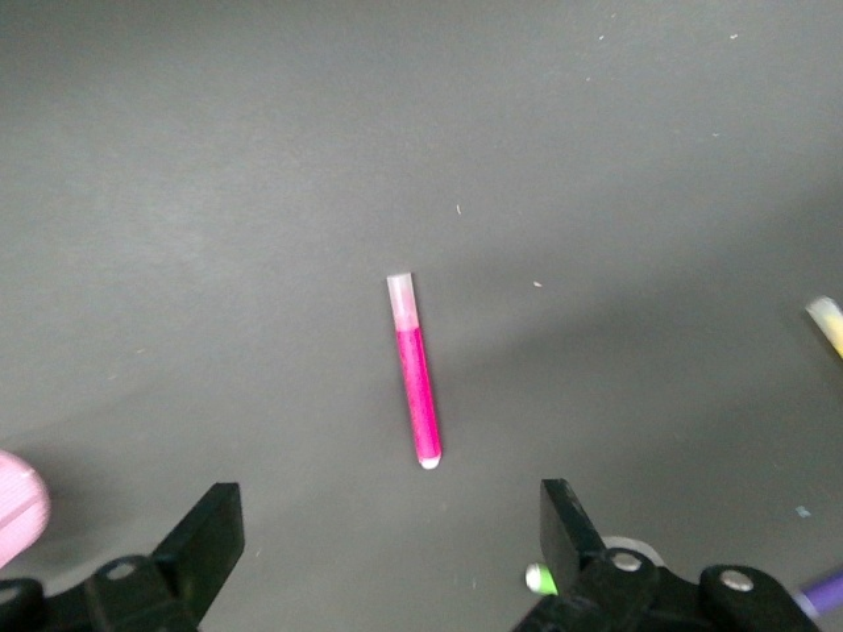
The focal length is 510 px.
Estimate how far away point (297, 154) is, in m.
0.320
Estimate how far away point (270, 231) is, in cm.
32.8
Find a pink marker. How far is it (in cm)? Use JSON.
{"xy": [408, 332], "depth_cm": 33.6}
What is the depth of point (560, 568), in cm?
12.9
